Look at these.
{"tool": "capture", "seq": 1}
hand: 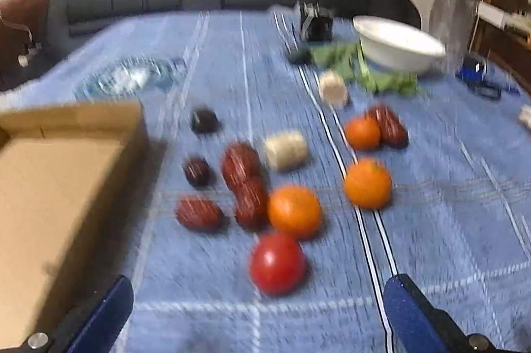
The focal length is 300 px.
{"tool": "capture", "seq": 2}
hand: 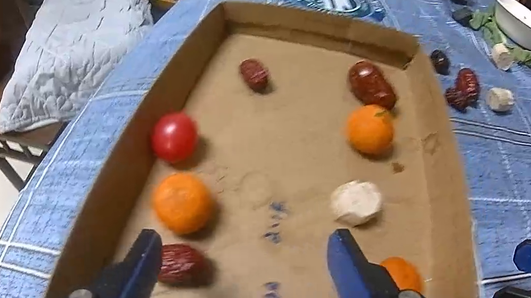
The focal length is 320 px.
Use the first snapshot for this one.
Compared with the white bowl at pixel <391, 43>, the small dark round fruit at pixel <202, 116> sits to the left in the photo.
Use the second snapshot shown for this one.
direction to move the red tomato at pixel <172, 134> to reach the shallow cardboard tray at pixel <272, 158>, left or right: right
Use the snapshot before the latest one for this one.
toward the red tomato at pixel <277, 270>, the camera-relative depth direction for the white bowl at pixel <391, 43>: closer
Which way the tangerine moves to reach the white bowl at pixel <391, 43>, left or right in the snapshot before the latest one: right.
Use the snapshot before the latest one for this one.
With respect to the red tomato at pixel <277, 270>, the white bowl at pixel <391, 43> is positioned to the right in the frame.
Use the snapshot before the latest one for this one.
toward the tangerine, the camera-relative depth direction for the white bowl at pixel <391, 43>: closer
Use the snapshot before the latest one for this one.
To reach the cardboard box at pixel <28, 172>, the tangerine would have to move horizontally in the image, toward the left.
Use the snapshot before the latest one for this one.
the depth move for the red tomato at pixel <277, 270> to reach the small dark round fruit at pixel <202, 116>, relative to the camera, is farther
